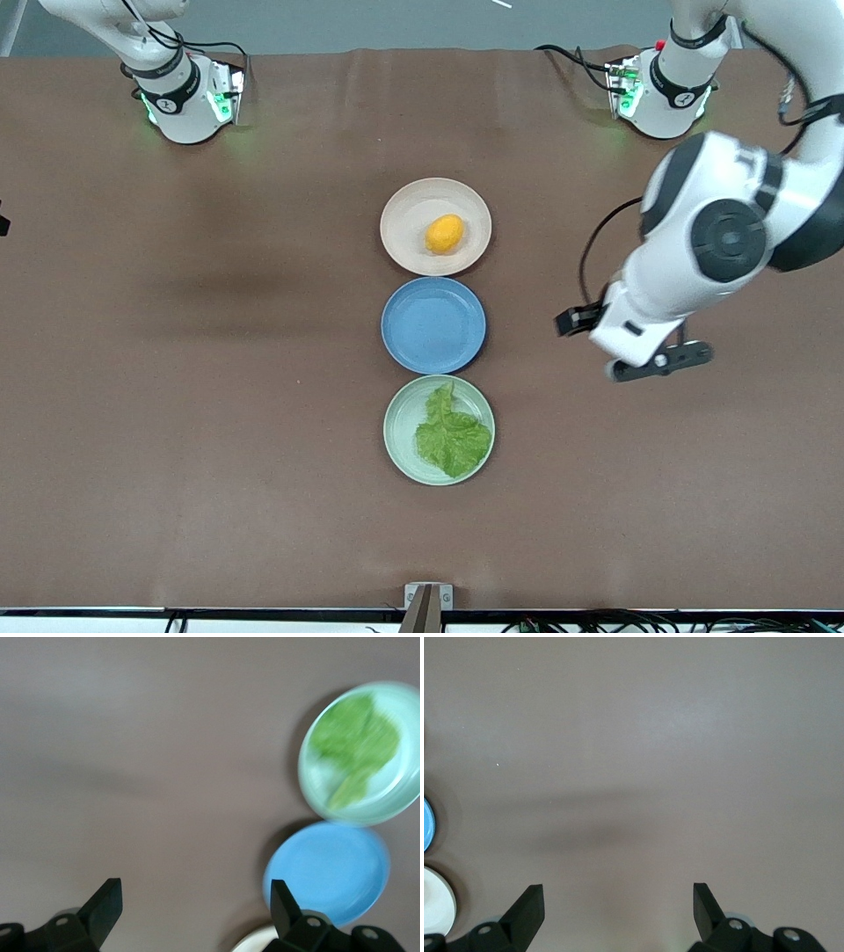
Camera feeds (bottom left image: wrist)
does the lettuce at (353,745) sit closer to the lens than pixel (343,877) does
yes
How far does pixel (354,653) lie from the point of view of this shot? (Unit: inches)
I'd estimate 13.6 inches.
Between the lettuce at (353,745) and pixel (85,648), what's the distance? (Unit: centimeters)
I'd say 39.6 centimeters.
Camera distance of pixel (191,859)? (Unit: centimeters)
42.7 centimeters or so.
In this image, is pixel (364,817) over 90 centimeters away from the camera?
no
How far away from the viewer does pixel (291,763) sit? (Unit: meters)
About 0.385 meters.
